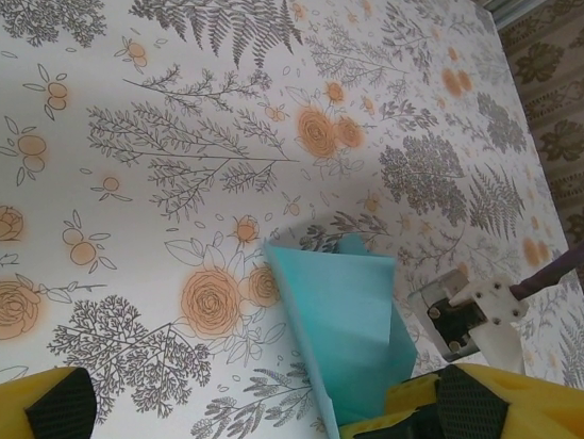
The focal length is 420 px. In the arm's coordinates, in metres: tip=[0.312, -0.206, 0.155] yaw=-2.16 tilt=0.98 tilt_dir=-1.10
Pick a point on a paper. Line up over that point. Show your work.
Paper: at (339, 312)
Spot straight below the gripper: (98, 388)
Offset right in the image ≈ 0.150 m
Offset up in the image ≈ 0.047 m
Image right, in the arm's axes = (cos(yaw), sin(yaw)) = (cos(-2.16), sin(-2.16)) = (-0.556, -0.831)
Image up, in the arm's axes = (-sin(yaw), cos(yaw)) = (0.831, -0.556)
Move = offset right × image right + offset up × image up = 0.150 × (-0.556, -0.831) + 0.047 × (0.831, -0.556) = (-0.044, -0.151) m
Target = tip + move = (0.312, -0.206) + (-0.044, -0.151) = (0.268, -0.357) m
Length of the move = √((-0.044)² + (-0.151)²) = 0.157 m
Lined up before moving (within 0.02 m)? 0.157 ≥ 0.02, so no
